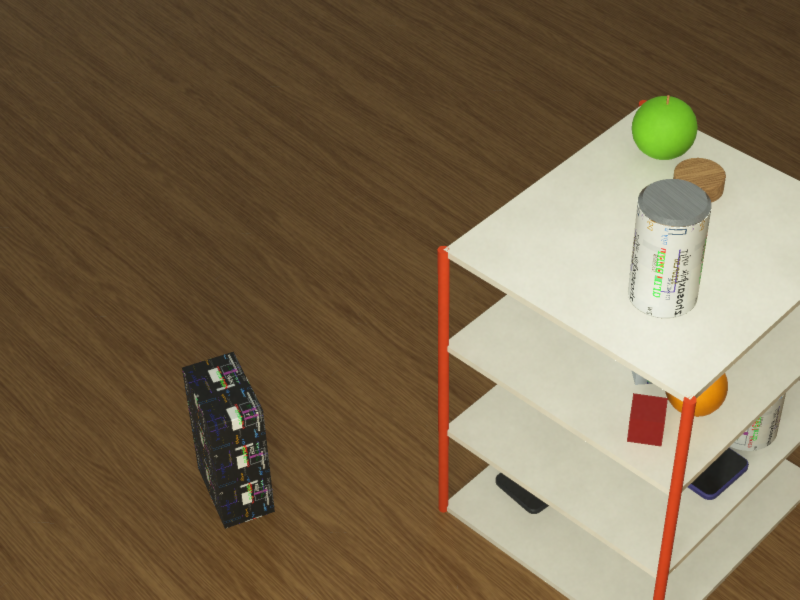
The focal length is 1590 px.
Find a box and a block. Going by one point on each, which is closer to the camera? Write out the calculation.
Box: pixel (229, 439), depth ≈ 173.7 cm
Block: pixel (647, 419), depth ≈ 153.4 cm
Depths: 153.4 < 173.7
Closer to the camera: block
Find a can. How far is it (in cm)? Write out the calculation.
Position in the image: (668, 248)
Opposite edges: (660, 317), (677, 179)
Size in the image = √((677 - 660)² + (317 - 179)²) = 139 px
Actual size ≈ 13.3 cm
Depth = focal length × actual size / size in the image = 1590 × 13.3 / 139 = 152.1 cm
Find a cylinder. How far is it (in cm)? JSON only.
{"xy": [702, 175], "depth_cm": 161.5}
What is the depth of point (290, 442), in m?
1.93
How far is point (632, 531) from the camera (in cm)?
164.5
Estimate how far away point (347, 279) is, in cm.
213.7
